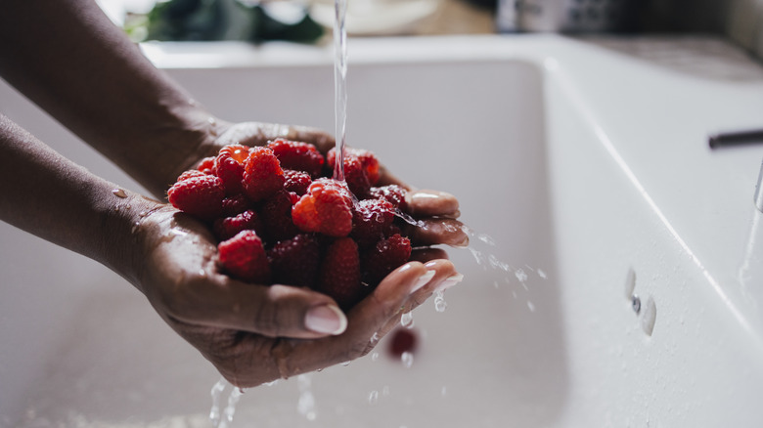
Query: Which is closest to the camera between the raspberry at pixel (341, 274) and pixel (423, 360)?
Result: raspberry at pixel (341, 274)
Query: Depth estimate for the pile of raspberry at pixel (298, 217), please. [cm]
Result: 43.8
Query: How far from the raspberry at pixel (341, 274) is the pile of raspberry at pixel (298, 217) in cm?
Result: 3.1
